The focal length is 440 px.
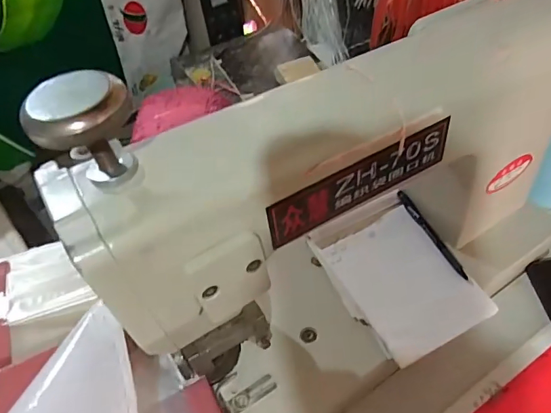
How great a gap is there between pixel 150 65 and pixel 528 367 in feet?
4.923

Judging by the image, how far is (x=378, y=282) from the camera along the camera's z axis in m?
0.473

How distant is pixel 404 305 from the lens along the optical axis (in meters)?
0.449

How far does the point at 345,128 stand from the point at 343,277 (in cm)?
23.7

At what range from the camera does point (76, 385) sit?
1.135ft

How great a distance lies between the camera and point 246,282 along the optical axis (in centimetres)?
30.8

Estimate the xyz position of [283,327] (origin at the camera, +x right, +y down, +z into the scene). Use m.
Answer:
(0.009, 0.128, 0.459)

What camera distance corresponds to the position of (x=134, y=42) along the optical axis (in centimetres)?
151.6

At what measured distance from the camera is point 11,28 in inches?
51.51

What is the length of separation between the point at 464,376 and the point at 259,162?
13.88 inches

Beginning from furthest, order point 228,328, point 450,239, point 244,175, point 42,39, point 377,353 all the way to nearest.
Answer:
1. point 42,39
2. point 450,239
3. point 377,353
4. point 228,328
5. point 244,175

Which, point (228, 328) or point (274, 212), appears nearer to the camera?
point (274, 212)

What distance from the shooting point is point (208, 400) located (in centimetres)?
40.8

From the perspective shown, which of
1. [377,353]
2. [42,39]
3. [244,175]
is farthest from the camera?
[42,39]

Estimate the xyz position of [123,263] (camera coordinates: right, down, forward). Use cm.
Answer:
(-8.4, 3.3, 25.7)

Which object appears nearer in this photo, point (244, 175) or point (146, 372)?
point (244, 175)

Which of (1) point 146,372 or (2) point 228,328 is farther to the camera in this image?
(1) point 146,372

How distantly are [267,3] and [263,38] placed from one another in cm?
30.4

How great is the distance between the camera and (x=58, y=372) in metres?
0.347

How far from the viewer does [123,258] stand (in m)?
0.256

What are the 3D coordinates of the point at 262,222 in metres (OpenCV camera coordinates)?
(-0.008, 0.011, 0.296)

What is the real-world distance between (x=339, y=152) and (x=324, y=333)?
0.228m
